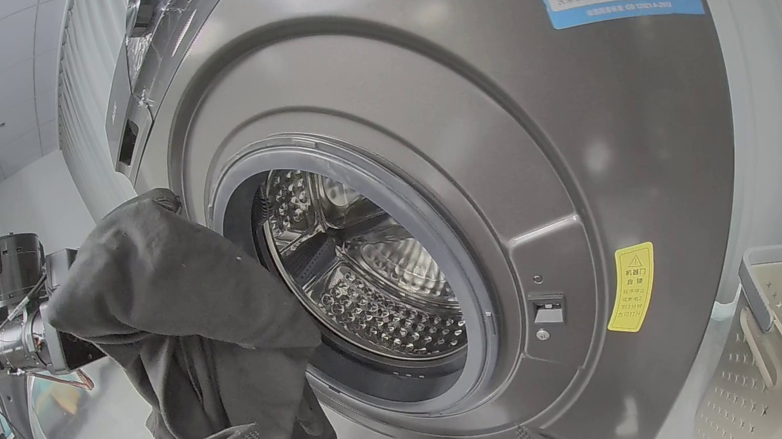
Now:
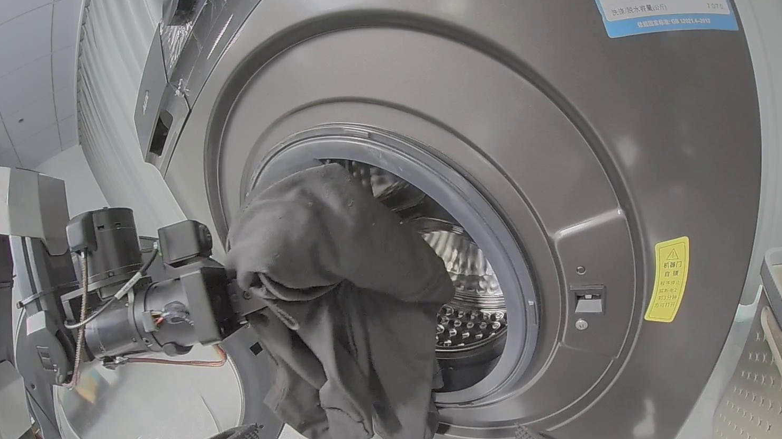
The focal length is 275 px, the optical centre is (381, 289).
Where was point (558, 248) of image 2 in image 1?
[513, 257]
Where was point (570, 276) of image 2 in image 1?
[527, 286]
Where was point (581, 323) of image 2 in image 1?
[542, 333]
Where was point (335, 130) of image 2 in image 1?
[285, 141]
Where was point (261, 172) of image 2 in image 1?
[221, 182]
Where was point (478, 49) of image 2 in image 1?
[419, 51]
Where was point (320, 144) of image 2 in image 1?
[271, 154]
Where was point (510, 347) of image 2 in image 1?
[472, 357]
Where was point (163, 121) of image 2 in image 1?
[131, 130]
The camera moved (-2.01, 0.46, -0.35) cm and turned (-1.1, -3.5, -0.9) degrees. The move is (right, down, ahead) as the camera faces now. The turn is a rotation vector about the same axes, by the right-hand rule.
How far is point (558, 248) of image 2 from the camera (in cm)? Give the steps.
Same point in image 1: (513, 257)
Lens distortion: too large to triangulate
Estimated depth: about 14.2 cm
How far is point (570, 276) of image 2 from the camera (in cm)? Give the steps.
Same point in image 1: (527, 286)
Lens distortion: too large to triangulate
Estimated depth: about 14.7 cm
